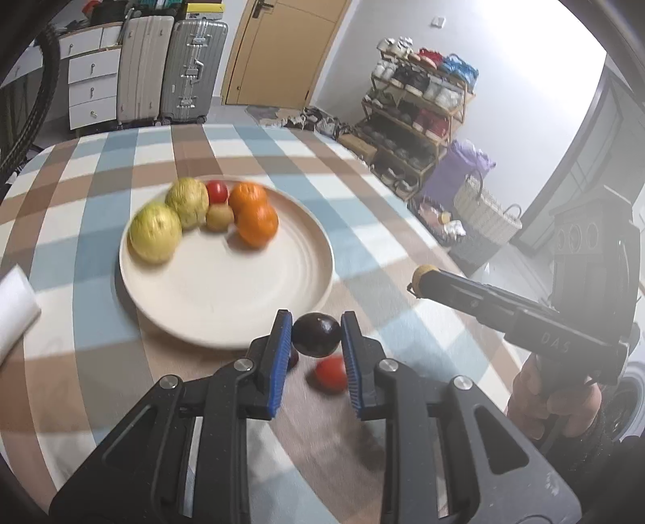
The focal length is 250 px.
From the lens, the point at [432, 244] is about 446 millimetres away.
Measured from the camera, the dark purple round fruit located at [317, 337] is 113 millimetres away.
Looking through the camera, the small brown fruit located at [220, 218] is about 267 millimetres away.
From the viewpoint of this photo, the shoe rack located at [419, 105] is 1560 millimetres away.
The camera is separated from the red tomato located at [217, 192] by 283 millimetres.
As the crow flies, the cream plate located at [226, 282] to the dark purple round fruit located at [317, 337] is 158 millimetres.
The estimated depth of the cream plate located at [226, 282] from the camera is 242 millimetres.
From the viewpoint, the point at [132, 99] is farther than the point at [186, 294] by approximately 988 millimetres.
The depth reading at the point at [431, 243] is 447 millimetres.
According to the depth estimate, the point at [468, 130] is 1535 millimetres from the camera.
